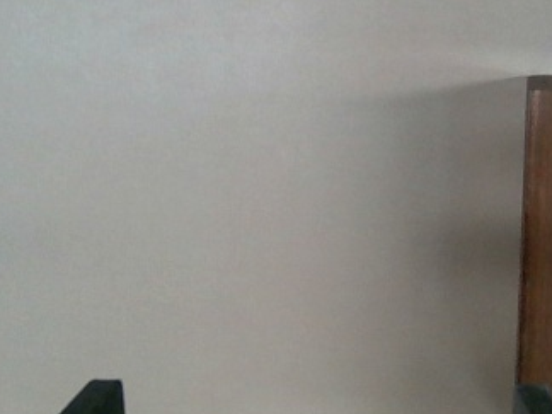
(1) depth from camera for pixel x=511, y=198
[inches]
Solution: 22.7 inches
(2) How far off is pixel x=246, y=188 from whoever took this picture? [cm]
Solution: 61.6 centimeters
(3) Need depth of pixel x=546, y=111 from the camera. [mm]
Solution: 495 millimeters
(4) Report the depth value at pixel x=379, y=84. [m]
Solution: 0.578 meters
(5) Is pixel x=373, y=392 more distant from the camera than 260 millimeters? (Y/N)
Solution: Y
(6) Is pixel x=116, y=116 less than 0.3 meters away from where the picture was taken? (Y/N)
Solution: N
